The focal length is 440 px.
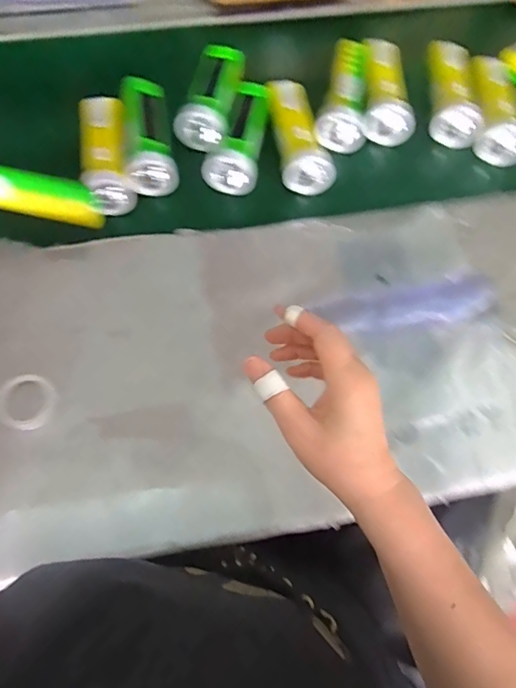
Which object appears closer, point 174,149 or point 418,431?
point 418,431

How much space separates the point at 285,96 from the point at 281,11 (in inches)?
7.60

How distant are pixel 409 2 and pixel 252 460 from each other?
68.6cm

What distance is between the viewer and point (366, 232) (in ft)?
1.688

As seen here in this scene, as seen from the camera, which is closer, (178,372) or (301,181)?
(178,372)

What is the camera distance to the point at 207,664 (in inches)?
8.59

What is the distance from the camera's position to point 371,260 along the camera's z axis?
496mm

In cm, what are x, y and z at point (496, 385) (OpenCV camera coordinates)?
(24.6, 4.4, 44.8)

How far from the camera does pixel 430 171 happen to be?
0.586 meters

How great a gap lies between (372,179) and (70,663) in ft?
1.952

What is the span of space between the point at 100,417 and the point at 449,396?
35.3 centimetres

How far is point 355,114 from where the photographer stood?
0.546 metres

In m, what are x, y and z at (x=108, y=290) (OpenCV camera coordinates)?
(-0.166, -0.058, 0.489)

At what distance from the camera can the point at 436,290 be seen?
0.473 m

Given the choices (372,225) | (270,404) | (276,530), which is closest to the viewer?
(270,404)

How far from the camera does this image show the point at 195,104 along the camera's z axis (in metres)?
0.548

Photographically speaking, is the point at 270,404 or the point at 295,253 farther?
the point at 295,253

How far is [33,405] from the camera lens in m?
0.421

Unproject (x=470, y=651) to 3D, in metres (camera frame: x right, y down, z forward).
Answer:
(0.129, 0.187, 0.257)

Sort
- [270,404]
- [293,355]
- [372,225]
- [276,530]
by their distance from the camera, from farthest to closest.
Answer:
[372,225]
[276,530]
[293,355]
[270,404]

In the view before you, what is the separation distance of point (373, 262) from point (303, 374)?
0.652 feet

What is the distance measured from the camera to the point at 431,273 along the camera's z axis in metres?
0.484

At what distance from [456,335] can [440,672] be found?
313 mm
